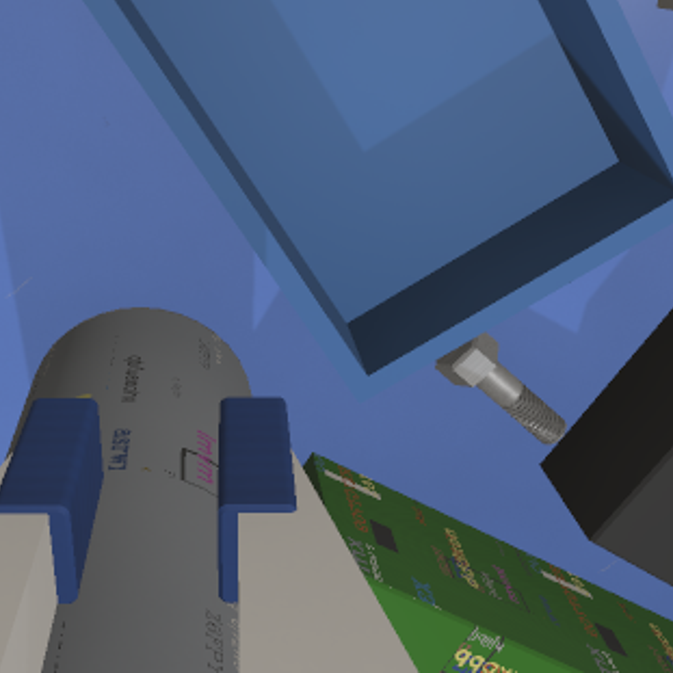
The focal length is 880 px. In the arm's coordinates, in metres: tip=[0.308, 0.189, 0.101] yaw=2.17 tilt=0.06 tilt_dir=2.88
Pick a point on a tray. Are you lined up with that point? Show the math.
Tray: at (401, 87)
Going straight down, the gripper lands at: (173, 228)
Error right in the picture ≈ 0.049 m
Error up in the picture ≈ 0.032 m
Picture right, in the arm's axes = (cos(yaw), sin(yaw)) = (cos(2.17), sin(2.17)) = (-0.564, 0.826)
Picture up, in the arm's axes = (-sin(yaw), cos(yaw)) = (-0.826, -0.564)
Move = error right · picture right + error up · picture up = 0.049 · (-0.564, 0.826) + 0.032 · (-0.826, -0.564) = (-0.054, 0.022) m
Target = tip + move = (0.308, 0.189) + (-0.054, 0.022) = (0.254, 0.211) m
Distance to move = √((-0.054)² + 0.022²) = 0.058 m
Lined up (within 0.02 m)? 0.058 ≥ 0.02, so no
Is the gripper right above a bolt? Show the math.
Bolt: at (500, 386)
Going straight down, the gripper lands at: (173, 228)
Error right in the picture ≈ 0.075 m
Error up in the picture ≈ -0.038 m
Picture right, in the arm's axes = (cos(yaw), sin(yaw)) = (cos(2.17), sin(2.17)) = (-0.564, 0.826)
Picture up, in the arm's axes = (-sin(yaw), cos(yaw)) = (-0.826, -0.564)
Move = error right · picture right + error up · picture up = 0.075 · (-0.564, 0.826) + (-0.038) · (-0.826, -0.564) = (-0.011, 0.083) m
Target = tip + move = (0.308, 0.189) + (-0.011, 0.083) = (0.297, 0.272) m
Distance to move = √((-0.011)² + 0.083²) = 0.084 m
Lined up (within 0.02 m)? 0.084 ≥ 0.02, so no
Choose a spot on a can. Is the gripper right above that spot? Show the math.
Can: at (148, 494)
Going straight down, the gripper lands at: (173, 228)
Error right in the picture ≈ -0.004 m
Error up in the picture ≈ -0.018 m
Picture right, in the arm's axes = (cos(yaw), sin(yaw)) = (cos(2.17), sin(2.17)) = (-0.564, 0.826)
Picture up, in the arm's axes = (-sin(yaw), cos(yaw)) = (-0.826, -0.564)
Move = error right · picture right + error up · picture up = -0.004 · (-0.564, 0.826) + (-0.018) · (-0.826, -0.564) = (0.017, 0.007) m
Target = tip + move = (0.308, 0.189) + (0.017, 0.007) = (0.325, 0.196) m
Distance to move = √(0.017² + 0.007²) = 0.018 m
Lined up (within 0.02 m)? 0.018 < 0.02, so yes
